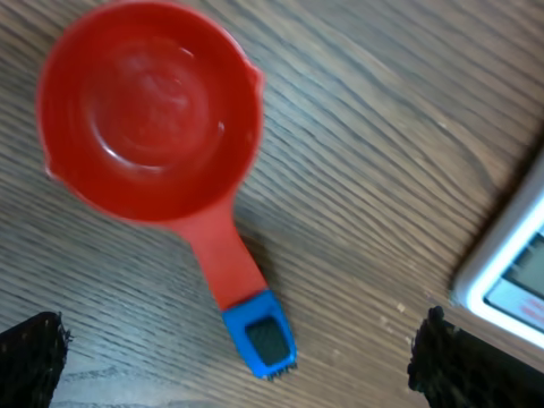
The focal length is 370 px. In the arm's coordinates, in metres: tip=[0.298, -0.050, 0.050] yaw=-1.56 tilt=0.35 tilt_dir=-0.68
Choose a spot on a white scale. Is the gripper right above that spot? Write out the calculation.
White scale: pixel (530, 285)
Going straight down, the gripper lands at: (219, 278)
Error right in the image: about 0.145 m
Error up in the image: about -0.016 m
Image right, in the arm's axes = (cos(yaw), sin(yaw)) = (cos(-1.56), sin(-1.56)) = (0.011, -1.000)
Image up, in the arm's axes = (-sin(yaw), cos(yaw)) = (1.000, 0.011)
Move = error right * image right + error up * image up = 0.145 * (0.011, -1.000) + (-0.016) * (1.000, 0.011) = (-0.014, -0.145) m
New position = tip + move = (0.298, -0.050) + (-0.014, -0.145) = (0.284, -0.195) m
Distance to move = sqrt((-0.014)^2 + (-0.145)^2) = 0.146 m
Lined up (within 0.02 m)? 0.146 >= 0.02, so no
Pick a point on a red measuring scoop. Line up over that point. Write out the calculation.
Red measuring scoop: pixel (150, 105)
Going straight down, the gripper lands at: (219, 278)
Error right in the image: about -0.022 m
Error up in the image: about 0.060 m
Image right, in the arm's axes = (cos(yaw), sin(yaw)) = (cos(-1.56), sin(-1.56)) = (0.011, -1.000)
Image up, in the arm's axes = (-sin(yaw), cos(yaw)) = (1.000, 0.011)
Move = error right * image right + error up * image up = -0.022 * (0.011, -1.000) + 0.060 * (1.000, 0.011) = (0.060, 0.023) m
New position = tip + move = (0.298, -0.050) + (0.060, 0.023) = (0.358, -0.027) m
Distance to move = sqrt(0.060^2 + 0.023^2) = 0.064 m
Lined up to begin with (within 0.02 m)? 0.064 >= 0.02, so no
